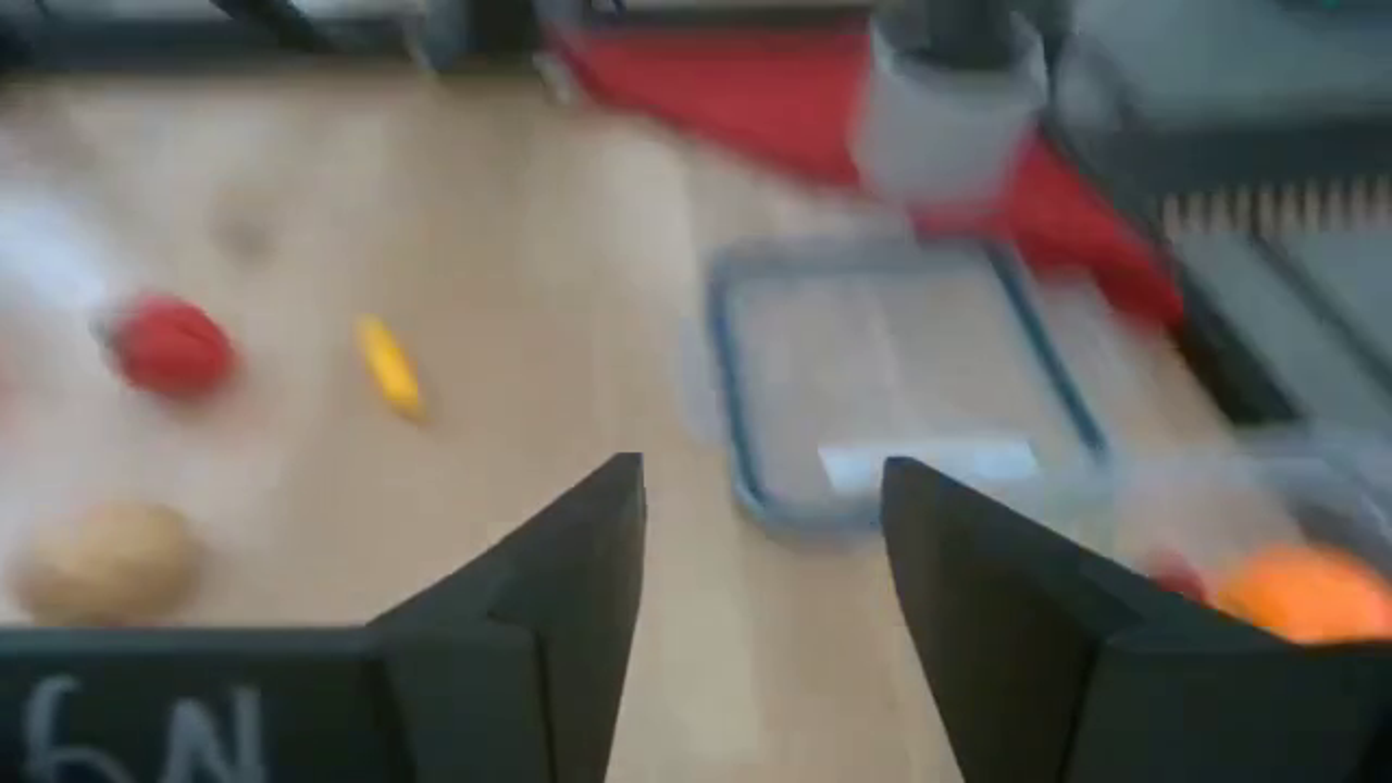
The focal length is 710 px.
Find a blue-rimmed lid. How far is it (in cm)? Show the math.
Pixel: (886, 357)
Opposite edges: (722, 401), (1053, 346)
Size in the image = sqrt((1053 - 722)^2 + (401 - 346)^2) = 336 px
Actual size: about 17.3 cm
Depth = focal length * actual size / size in the image = 710 * 17.3 / 336 = 36.6 cm
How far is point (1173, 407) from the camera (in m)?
0.343
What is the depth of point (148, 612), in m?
0.260
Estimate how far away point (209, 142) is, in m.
0.472
